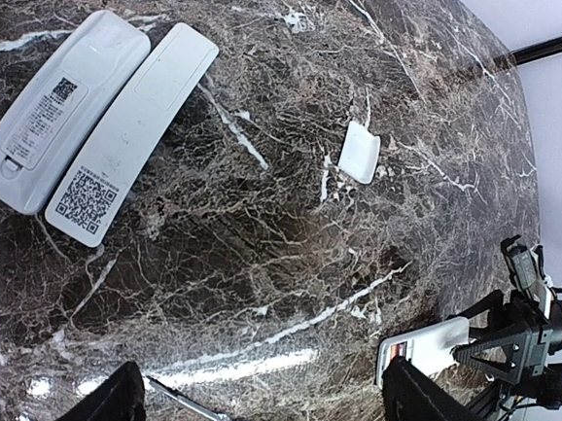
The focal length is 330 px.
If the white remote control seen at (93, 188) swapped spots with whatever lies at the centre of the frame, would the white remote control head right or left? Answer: right
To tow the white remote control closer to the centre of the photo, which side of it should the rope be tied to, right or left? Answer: right
